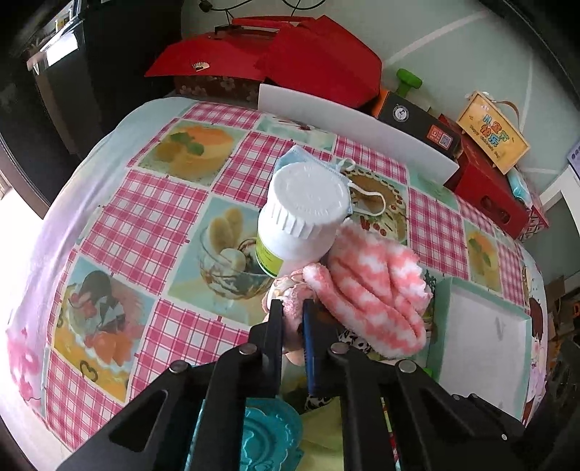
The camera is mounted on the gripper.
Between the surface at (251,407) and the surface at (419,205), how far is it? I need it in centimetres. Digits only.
32.1

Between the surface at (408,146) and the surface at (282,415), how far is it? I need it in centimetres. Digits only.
42.3

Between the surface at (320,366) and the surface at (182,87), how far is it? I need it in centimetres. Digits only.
68.0

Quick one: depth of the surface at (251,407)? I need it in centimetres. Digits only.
8.7

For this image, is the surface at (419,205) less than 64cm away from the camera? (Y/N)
Y

